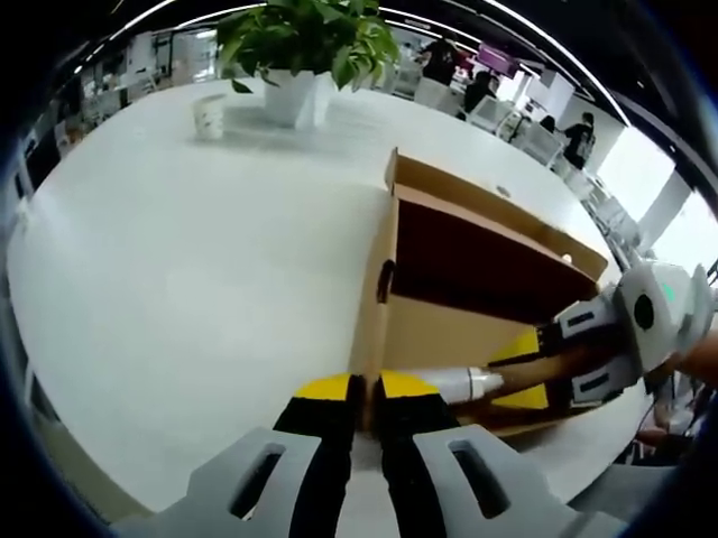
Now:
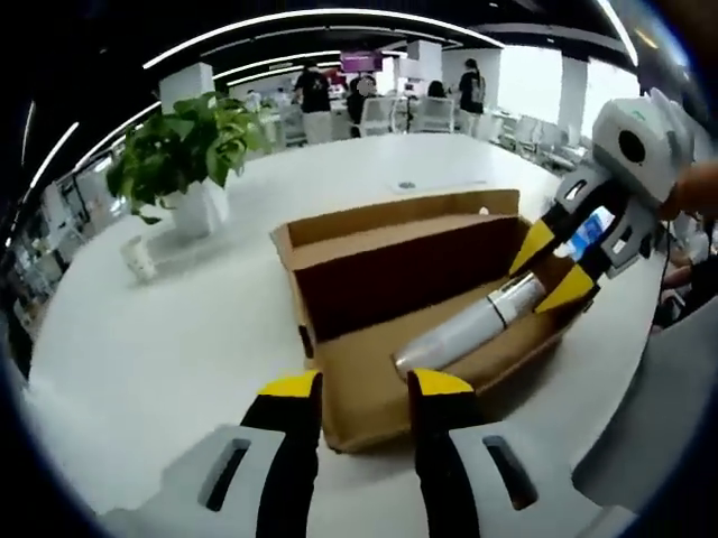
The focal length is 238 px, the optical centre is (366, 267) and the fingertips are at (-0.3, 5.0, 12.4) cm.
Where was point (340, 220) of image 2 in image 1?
[445, 180]
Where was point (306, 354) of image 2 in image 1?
[376, 296]
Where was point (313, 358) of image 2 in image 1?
[385, 303]
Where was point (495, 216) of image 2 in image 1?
[576, 268]
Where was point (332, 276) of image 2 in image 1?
[428, 224]
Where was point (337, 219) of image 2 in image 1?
[443, 178]
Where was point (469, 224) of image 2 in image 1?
[553, 258]
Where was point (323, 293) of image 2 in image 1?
[414, 236]
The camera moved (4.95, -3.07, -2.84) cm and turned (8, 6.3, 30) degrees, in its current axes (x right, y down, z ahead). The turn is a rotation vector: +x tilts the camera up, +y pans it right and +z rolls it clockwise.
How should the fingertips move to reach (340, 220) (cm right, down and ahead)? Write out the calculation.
Same point in image 1: (445, 180)
Lens distortion: small
With the camera's turn undone = (445, 180) rotated by (-8, -6.3, -30) degrees = (373, 197)
Disparity in x = 373 - 340 = 33 px
Pixels from centre = 373 - 366 = 7 px
Depth = (focal length * move right - pixels from centre * move ahead) / disparity = (238 * 4.95 - 7 * (-2.84)) / 33 = (1178.1 - (-19.88)) / 33 = 1197.98 / 33 = 36.3 cm
Right of the camera: about -4.1 cm
Down from the camera: about -7.4 cm
Offset = (right, down, depth) - fingertips = (-4.1, -7.4, 36.3) - (-0.3, 5.0, 12.4) = (-3.8, -12.4, 23.9) cm
Would closing now pinch that exact spot? no
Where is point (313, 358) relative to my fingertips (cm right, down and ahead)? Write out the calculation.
Same point in image 1: (385, 303)
Lens distortion: small
With the camera's turn undone = (385, 303) rotated by (-8, -6.3, -30) degrees = (385, 328)
Disparity in x = 385 - 313 = 72 px
Pixels from centre = 385 - 366 = 19 px
Depth = (focal length * move right - pixels from centre * move ahead) / disparity = (238 * 4.95 - 19 * (-2.84)) / 72 = (1178.1 - (-53.96)) / 72 = 1232.06 / 72 = 17.1 cm
Right of the camera: about -4.1 cm
Down from the camera: about 7.0 cm
Offset = (right, down, depth) - fingertips = (-4.1, 7.0, 17.1) - (-0.3, 5.0, 12.4) = (-3.8, 2.0, 4.7) cm
Would closing now pinch that exact spot? no
